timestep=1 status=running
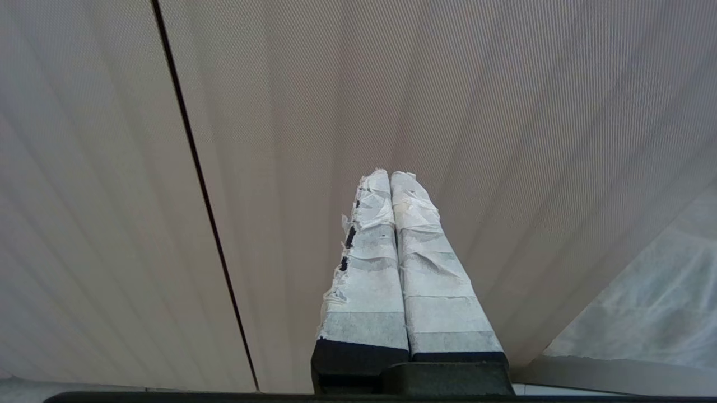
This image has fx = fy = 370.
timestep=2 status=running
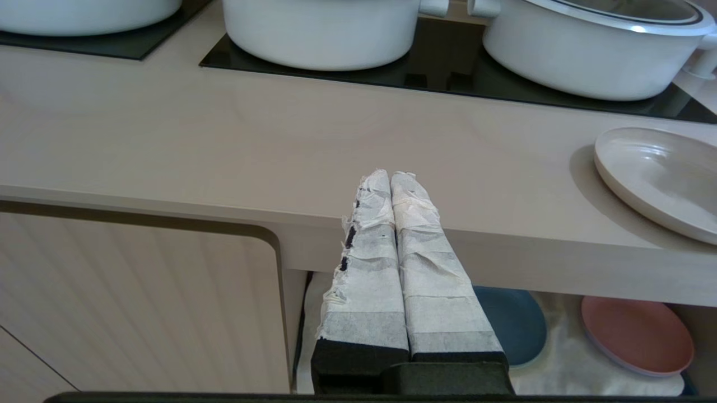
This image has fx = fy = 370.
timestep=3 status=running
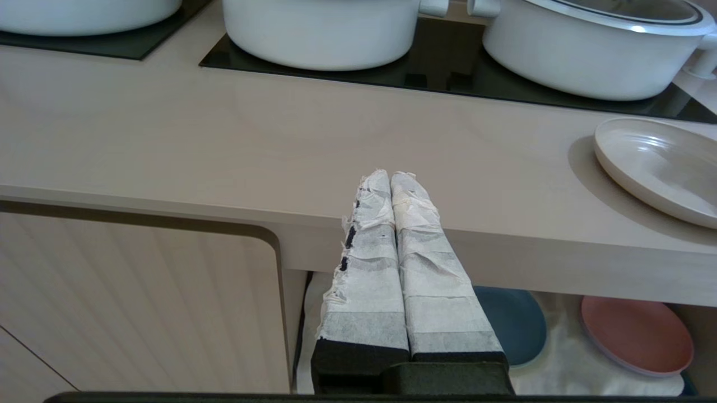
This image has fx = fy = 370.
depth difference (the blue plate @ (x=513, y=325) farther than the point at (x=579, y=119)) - 218 mm
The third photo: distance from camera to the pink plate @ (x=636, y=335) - 741 mm
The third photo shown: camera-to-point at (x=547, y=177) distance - 412 mm
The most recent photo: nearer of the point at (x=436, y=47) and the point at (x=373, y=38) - the point at (x=373, y=38)
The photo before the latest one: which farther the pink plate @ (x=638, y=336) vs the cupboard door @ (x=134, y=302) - the pink plate
